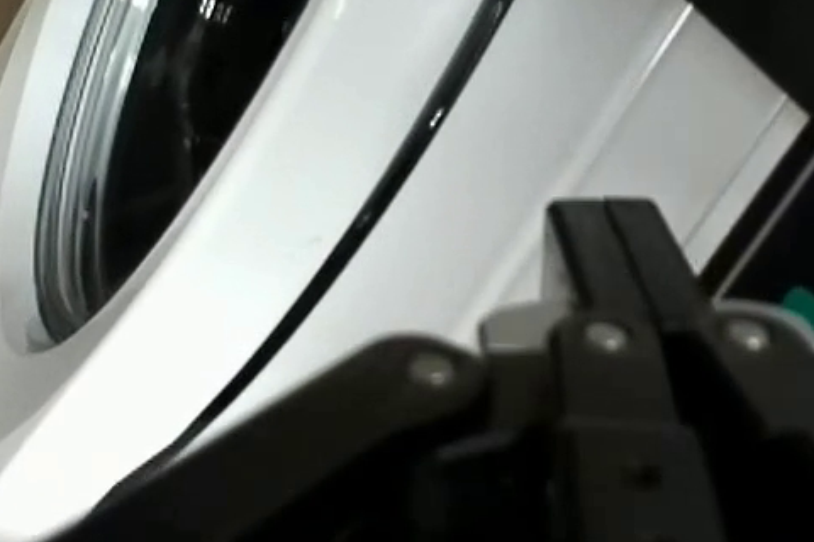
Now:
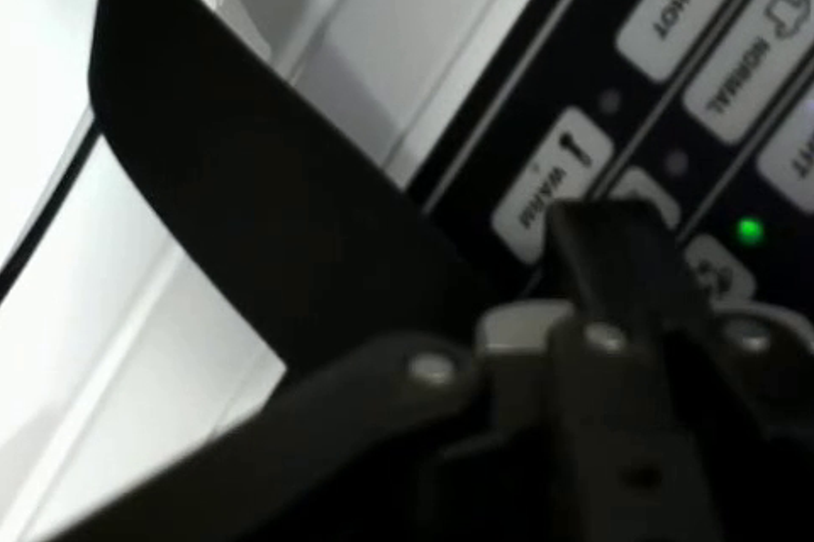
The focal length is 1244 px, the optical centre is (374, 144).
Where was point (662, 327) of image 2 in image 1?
on the gripper
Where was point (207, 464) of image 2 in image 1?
on the gripper
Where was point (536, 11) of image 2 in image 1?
out of view
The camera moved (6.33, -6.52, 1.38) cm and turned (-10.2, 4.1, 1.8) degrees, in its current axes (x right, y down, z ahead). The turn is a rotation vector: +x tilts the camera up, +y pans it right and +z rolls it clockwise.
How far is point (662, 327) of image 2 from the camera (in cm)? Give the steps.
In image 1: it moves with the camera, so can't triangulate
Depth by eye ~ 13.2 cm
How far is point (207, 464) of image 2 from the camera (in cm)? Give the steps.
In image 1: it moves with the camera, so can't triangulate
Depth by eye ~ 10.6 cm
